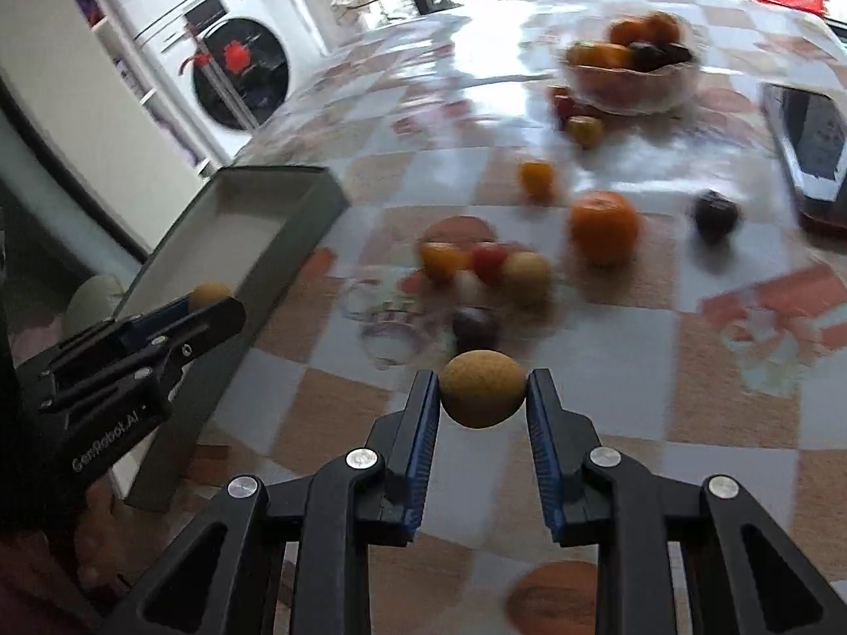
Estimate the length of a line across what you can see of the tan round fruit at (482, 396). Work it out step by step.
Physical size ≈ 2.3 cm
Opposite edges: (482, 350), (482, 427)
Size in pixels = 427 − 350 = 77 px
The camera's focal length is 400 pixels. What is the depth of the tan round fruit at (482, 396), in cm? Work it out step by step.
Distance = focal length × physical size / size in pixels = 400 × 2.3 / 77 = 11.9 cm
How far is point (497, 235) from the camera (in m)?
0.236
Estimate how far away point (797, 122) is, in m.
0.209
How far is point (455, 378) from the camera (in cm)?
11.4
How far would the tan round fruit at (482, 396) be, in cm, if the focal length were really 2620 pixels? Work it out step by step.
Distance = focal length × physical size / size in pixels = 2620 × 2.3 / 77 = 78.3 cm
